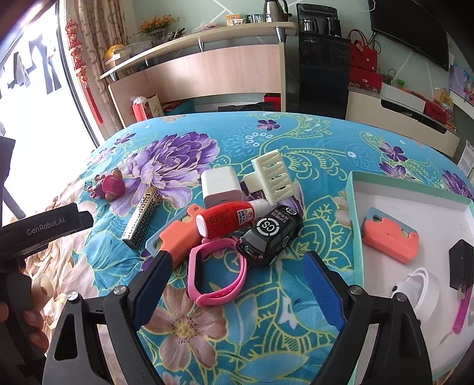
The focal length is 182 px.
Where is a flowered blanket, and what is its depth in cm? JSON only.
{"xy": [208, 341], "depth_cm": 11.1}
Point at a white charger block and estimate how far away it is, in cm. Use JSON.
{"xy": [220, 187], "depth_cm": 19.3}
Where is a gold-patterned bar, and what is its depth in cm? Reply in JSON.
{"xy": [143, 217], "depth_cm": 18.6}
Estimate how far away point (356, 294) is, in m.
0.063
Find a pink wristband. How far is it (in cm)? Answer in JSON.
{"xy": [218, 271], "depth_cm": 15.4}
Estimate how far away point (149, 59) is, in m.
1.185
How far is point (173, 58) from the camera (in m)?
1.230
